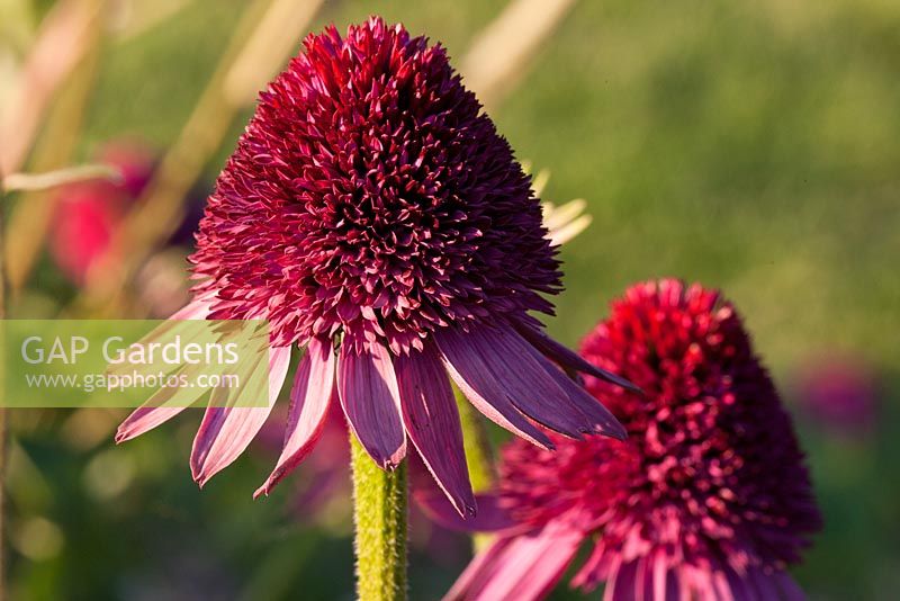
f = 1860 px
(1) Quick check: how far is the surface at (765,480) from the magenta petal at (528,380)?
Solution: 6.4 cm
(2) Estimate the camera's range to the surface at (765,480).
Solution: 29.7 cm
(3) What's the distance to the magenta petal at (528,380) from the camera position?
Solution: 25.0 cm
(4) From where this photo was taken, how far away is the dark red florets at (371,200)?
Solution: 24.9 cm
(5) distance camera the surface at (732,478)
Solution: 29.1 cm
